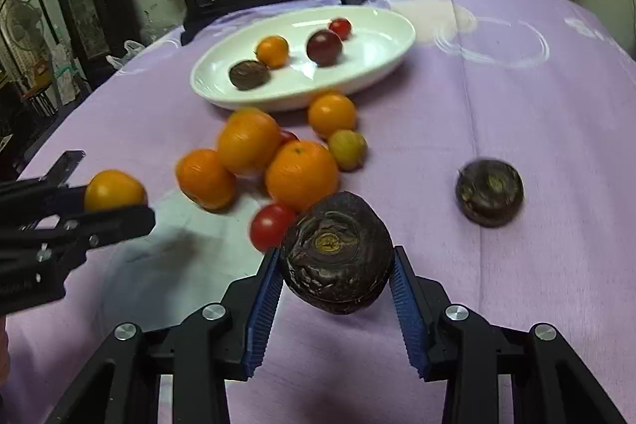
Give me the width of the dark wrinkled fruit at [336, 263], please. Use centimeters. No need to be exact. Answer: Approximately 4 cm.
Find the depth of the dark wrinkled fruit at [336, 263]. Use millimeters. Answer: Somewhere near 106 mm.
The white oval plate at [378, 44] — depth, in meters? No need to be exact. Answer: 0.34 m from the camera.
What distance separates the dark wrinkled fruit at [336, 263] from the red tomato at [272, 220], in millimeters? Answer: Around 72 mm, point to point.
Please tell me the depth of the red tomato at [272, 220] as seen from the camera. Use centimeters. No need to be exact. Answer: I'd say 17 cm.
